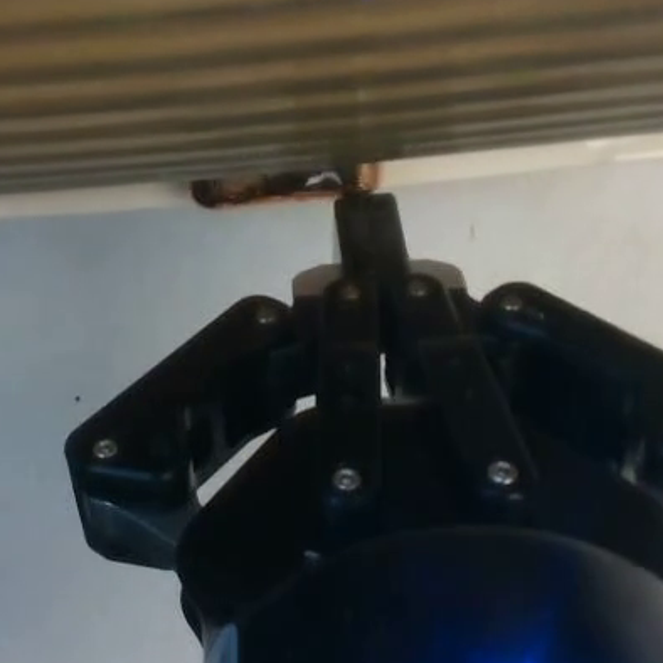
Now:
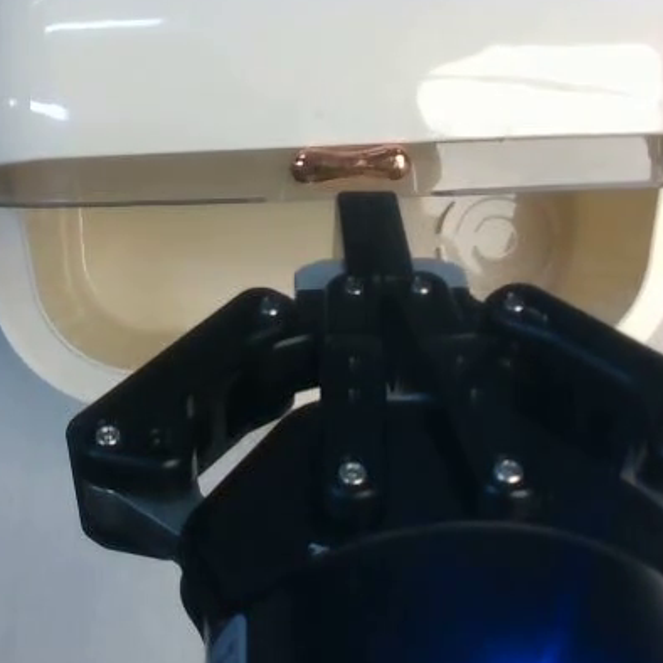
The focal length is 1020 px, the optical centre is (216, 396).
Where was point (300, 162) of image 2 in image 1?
out of view
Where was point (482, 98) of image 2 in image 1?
out of view
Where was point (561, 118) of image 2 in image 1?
out of view
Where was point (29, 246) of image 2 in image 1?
out of view
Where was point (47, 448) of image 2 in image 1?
out of view
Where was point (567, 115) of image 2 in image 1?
out of view
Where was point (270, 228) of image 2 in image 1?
out of view
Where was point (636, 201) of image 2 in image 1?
out of view
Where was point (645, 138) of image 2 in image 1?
out of view
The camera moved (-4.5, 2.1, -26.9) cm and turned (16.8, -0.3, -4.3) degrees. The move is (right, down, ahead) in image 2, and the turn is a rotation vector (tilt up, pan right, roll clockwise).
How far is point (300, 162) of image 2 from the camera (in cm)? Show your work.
Same point in image 1: out of view, so can't triangulate
Estimated depth ~ 37.3 cm
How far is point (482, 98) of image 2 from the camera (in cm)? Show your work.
Same point in image 1: out of view, so can't triangulate
Estimated depth ~ 36.5 cm
